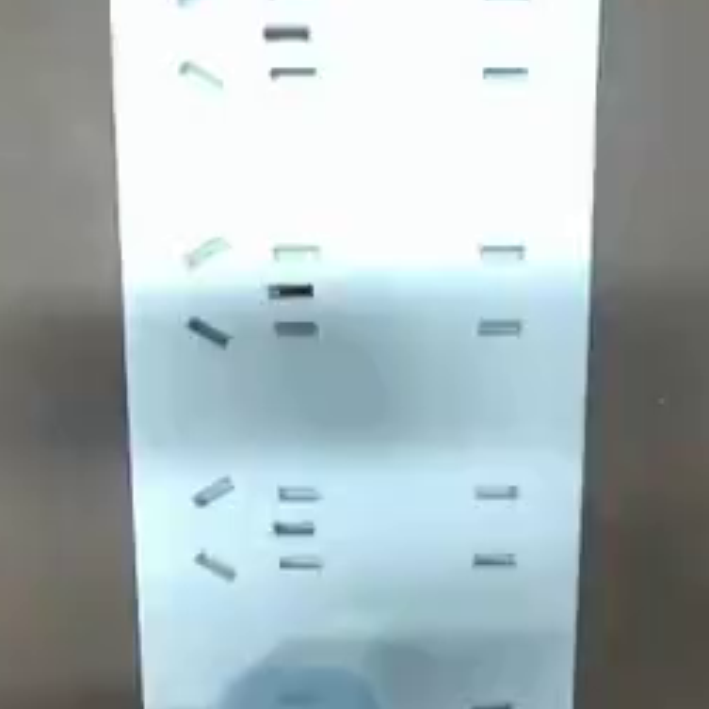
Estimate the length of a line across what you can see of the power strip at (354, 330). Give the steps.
True span ≈ 7.9 cm
Edge pixels: (128, 330), (586, 330)
Span in pixels = 586 − 128 = 458 px
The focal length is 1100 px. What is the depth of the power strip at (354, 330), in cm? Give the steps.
Depth = focal length × true span ÷ span in pixels = 1100 × 7.9 ÷ 458 = 19.0 cm
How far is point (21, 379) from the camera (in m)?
0.205
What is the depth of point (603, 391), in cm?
21.0
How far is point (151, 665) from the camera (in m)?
0.201
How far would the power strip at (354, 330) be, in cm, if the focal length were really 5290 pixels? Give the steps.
Depth = focal length × true span ÷ span in pixels = 5290 × 7.9 ÷ 458 = 91.2 cm
